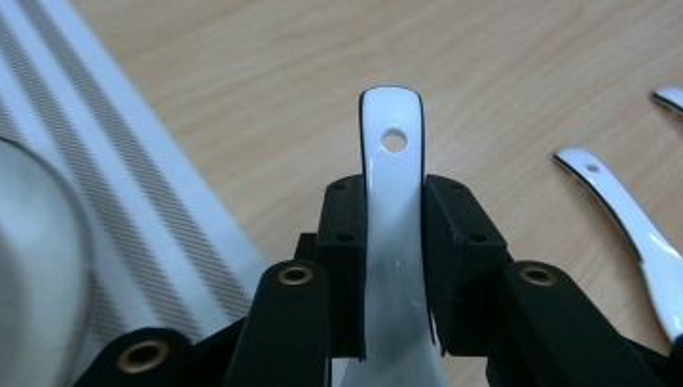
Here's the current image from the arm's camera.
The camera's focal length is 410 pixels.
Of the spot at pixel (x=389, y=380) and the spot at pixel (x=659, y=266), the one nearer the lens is the spot at pixel (x=389, y=380).
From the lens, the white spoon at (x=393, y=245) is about 96 millimeters away.
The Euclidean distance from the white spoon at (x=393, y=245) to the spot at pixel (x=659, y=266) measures 153 millimeters.
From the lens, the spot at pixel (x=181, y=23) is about 267 millimeters away.
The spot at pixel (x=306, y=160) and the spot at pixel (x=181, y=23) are 136 millimeters apart.
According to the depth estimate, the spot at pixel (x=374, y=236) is 96 millimeters from the camera.
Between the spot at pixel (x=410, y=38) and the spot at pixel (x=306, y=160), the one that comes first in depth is the spot at pixel (x=306, y=160).
